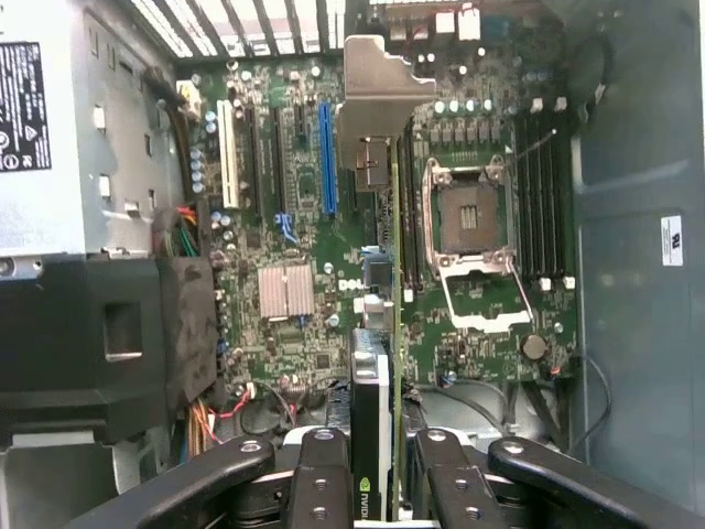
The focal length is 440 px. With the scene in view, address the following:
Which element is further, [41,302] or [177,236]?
[177,236]

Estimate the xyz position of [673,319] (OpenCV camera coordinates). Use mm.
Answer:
(197, 30, 262)

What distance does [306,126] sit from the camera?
35.9cm

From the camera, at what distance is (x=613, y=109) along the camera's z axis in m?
0.313

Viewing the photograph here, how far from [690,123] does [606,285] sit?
0.132m

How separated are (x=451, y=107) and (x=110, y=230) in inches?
10.72

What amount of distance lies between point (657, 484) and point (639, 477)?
1.9 centimetres

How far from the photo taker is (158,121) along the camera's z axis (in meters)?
0.320

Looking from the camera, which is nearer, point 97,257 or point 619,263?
point 97,257

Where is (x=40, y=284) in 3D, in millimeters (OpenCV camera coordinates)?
(-159, 8, 218)

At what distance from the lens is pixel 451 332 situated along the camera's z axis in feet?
1.220

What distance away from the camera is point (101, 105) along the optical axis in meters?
0.247

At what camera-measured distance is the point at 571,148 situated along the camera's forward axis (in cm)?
36.8

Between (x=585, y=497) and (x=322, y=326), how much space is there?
0.296 m

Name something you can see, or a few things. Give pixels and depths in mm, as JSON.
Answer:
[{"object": "thin dark circuit-board gpu", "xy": [369, 441], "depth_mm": 122}, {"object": "pale satin metal bracket", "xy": [375, 88], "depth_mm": 122}]

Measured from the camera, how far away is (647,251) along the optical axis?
11.18 inches

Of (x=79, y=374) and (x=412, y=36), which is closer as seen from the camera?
(x=79, y=374)

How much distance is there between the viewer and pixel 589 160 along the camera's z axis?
348mm
